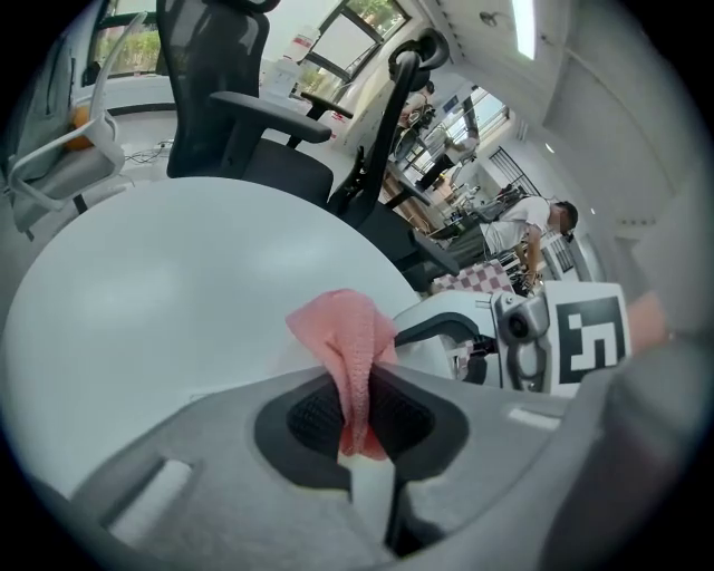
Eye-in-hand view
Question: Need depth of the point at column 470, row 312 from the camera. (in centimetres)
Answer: 12.1 centimetres

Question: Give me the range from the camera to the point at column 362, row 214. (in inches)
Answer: 21.4 inches

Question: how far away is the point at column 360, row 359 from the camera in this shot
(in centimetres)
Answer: 9.1 centimetres

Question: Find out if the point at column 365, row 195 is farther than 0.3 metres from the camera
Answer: yep

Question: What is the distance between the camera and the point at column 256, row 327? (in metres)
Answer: 0.110 metres

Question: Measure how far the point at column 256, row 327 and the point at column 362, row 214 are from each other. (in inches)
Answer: 20.1 inches

